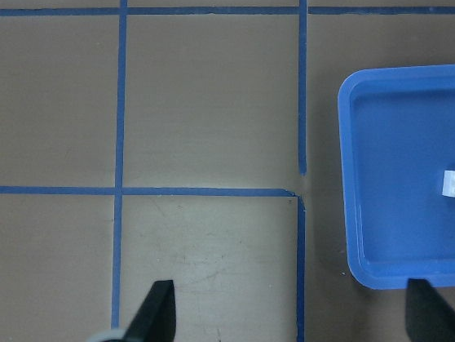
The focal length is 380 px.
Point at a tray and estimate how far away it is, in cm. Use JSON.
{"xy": [391, 155], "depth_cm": 48.7}
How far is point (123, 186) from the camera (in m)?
0.50
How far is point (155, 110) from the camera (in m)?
0.50
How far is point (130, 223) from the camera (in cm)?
49.9
